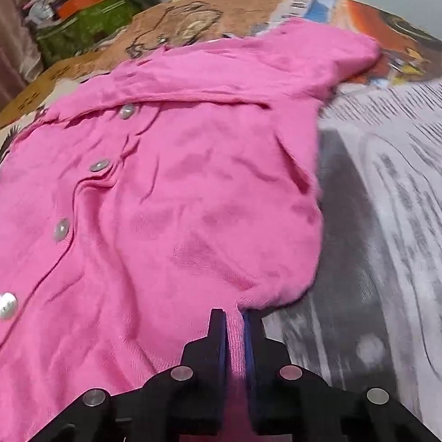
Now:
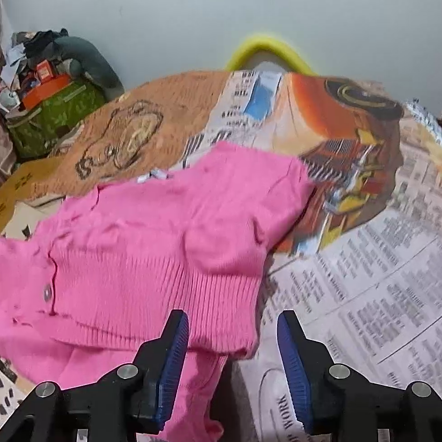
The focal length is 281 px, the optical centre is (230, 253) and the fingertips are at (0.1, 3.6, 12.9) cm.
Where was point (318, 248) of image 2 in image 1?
[389, 85]
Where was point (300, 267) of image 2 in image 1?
[375, 94]
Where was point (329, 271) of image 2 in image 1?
[402, 100]
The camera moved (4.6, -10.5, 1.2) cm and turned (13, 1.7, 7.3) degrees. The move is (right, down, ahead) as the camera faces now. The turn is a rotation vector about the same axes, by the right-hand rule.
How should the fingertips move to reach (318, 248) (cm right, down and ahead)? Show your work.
Match in image 1: (389, 85)
Lens distortion: too large to triangulate
Estimated depth ≈ 18.9 cm
Right of the camera ≈ 6.2 cm
Down from the camera ≈ -0.3 cm
Offset = (right, down, depth) - fingertips = (6.2, -0.3, 18.9) - (0.1, 3.6, 12.9) = (6.1, -3.9, 6.0) cm
Between the fingers? no
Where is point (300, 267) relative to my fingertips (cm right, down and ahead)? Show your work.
Match in image 1: (375, 94)
Lens distortion: too large to triangulate
Estimated depth ≈ 18.6 cm
Right of the camera = (x - centre x) * depth / focal length = (300 - 230) * 18.6 / 281 = 4.6 cm
Down from the camera = (y - centre y) * depth / focal length = (267 - 253) * 18.6 / 281 = 0.9 cm
Offset = (right, down, depth) - fingertips = (4.6, 0.9, 18.6) - (0.1, 3.6, 12.9) = (4.5, -2.7, 5.7) cm
Between the fingers? no
